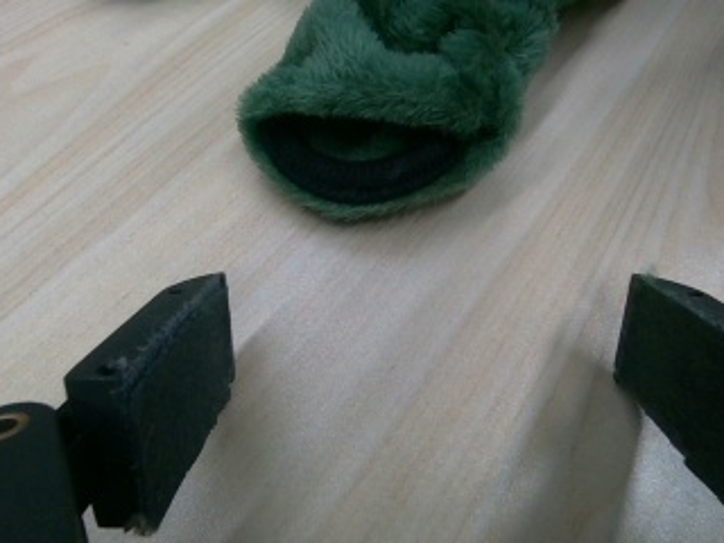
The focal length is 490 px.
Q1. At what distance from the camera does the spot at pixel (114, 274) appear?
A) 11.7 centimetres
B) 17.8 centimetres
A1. A)

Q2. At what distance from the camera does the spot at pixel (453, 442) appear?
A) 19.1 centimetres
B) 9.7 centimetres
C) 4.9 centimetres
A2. B)

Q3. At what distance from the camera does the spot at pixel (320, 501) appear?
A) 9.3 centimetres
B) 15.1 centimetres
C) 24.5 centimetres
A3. A)

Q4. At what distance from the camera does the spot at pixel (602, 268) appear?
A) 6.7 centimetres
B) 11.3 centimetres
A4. B)

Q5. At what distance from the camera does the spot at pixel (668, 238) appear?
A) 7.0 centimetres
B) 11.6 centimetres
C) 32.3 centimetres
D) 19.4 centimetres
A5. B)

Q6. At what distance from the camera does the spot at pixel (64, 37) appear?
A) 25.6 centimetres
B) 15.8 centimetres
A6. B)

